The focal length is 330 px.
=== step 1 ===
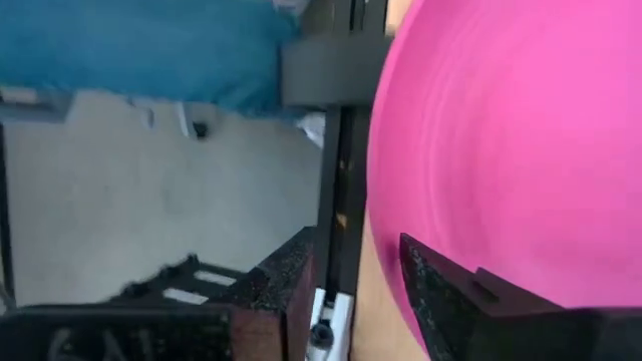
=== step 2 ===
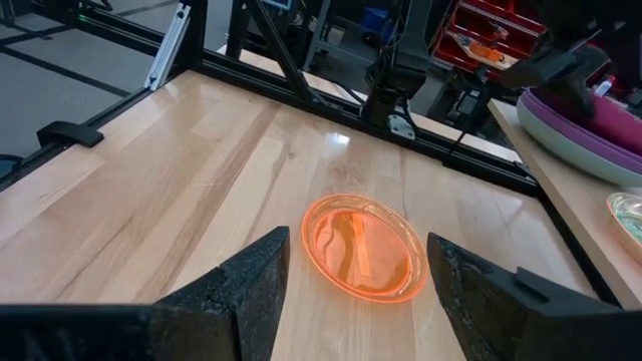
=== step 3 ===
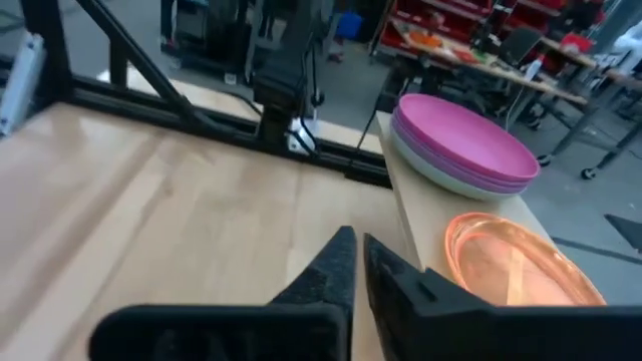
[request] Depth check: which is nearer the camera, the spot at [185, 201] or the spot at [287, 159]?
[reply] The spot at [185, 201].
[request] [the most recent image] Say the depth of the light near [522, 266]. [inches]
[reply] About 12.1 inches.
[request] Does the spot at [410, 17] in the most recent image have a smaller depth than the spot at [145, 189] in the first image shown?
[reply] No.
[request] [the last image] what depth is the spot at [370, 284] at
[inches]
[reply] About 3.6 inches.
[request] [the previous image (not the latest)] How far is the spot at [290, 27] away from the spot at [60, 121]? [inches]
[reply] About 105.5 inches.
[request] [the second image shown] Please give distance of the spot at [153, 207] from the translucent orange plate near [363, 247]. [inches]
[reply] About 9.2 inches.
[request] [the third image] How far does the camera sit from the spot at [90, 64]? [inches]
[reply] About 84.5 inches.
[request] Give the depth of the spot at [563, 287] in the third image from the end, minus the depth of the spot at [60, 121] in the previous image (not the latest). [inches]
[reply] -10.4 inches.
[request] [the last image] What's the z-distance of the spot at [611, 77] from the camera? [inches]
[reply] About 105.0 inches.
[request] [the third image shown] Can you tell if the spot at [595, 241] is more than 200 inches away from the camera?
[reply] No.
